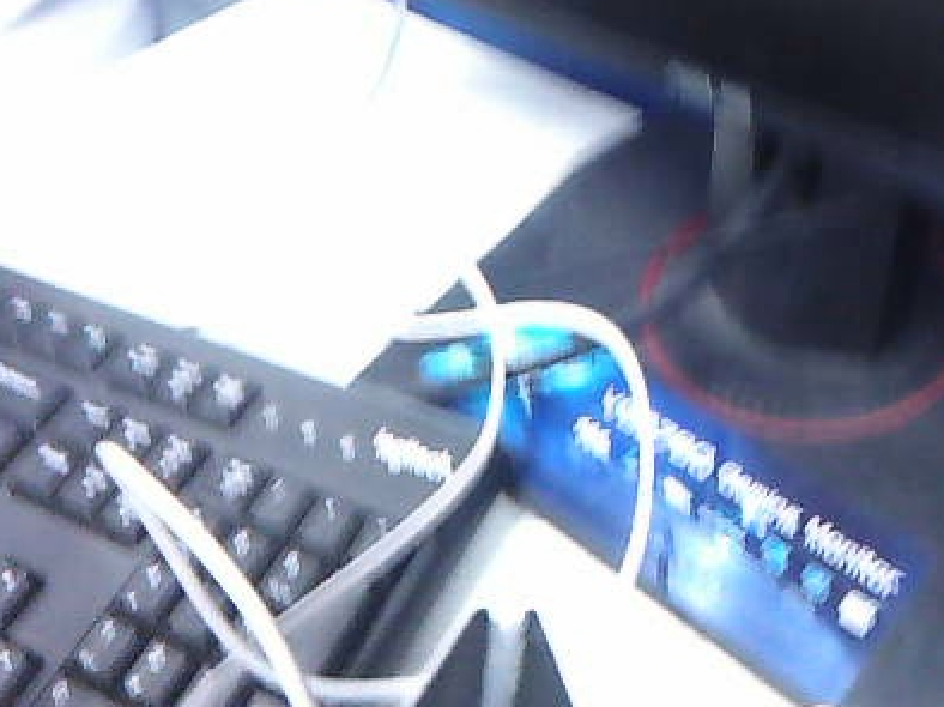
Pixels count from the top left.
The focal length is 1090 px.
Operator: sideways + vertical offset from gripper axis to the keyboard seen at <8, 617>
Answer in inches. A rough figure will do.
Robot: The alignment correction needed for the keyboard seen at <8, 617> in the gripper's own frame is 7 in left and 7 in down.
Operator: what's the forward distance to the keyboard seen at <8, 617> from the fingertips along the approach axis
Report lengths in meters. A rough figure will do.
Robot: Around 0.14 m to go.
